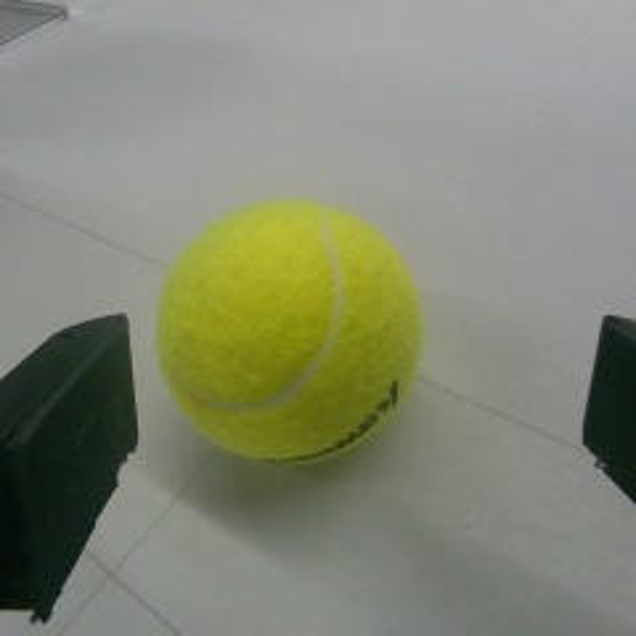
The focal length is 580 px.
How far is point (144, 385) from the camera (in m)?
0.19
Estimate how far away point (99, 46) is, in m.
0.41
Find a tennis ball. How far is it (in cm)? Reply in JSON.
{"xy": [290, 306], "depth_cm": 12.2}
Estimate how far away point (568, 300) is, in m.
0.19
